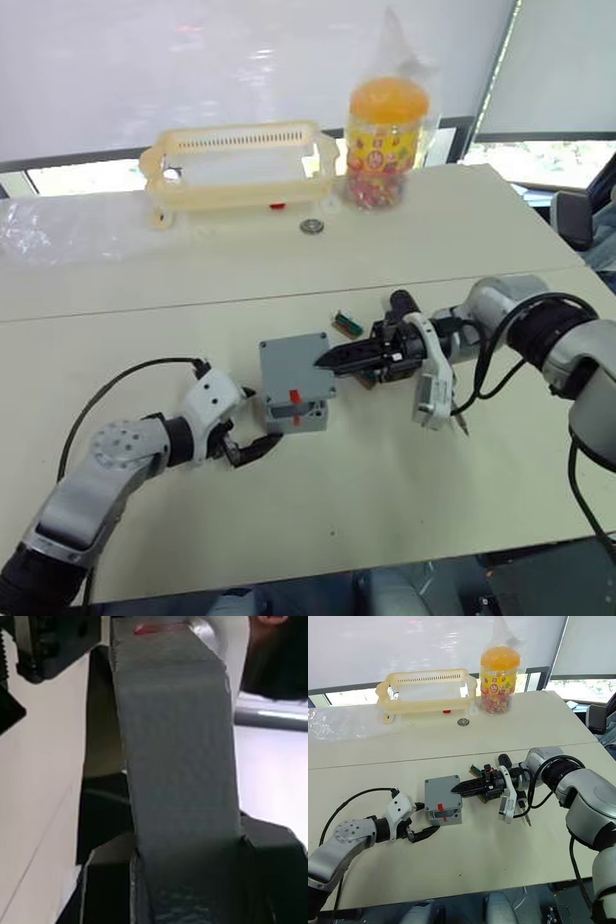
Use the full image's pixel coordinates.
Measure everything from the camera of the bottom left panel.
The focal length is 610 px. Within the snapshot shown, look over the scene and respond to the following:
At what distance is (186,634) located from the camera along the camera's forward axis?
0.108 meters

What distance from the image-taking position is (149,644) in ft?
0.336

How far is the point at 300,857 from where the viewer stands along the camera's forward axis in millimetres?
83

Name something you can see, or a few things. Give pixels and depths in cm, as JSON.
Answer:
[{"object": "lid", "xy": [175, 826], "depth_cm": 8.9}]

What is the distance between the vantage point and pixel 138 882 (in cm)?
8.6

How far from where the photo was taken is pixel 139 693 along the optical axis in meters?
0.086

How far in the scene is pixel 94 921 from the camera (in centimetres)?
7.5
